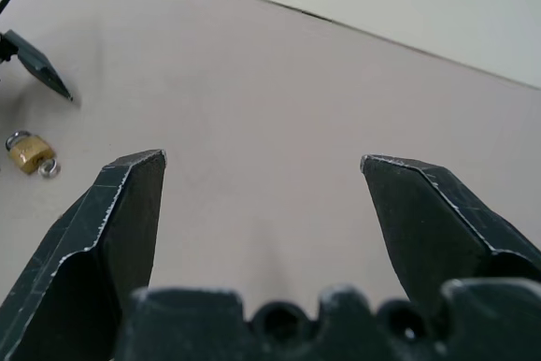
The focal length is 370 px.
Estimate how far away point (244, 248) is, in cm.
18.5
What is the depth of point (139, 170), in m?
0.08
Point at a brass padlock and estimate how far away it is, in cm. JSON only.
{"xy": [29, 151], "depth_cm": 24.9}
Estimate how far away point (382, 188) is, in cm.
9.2
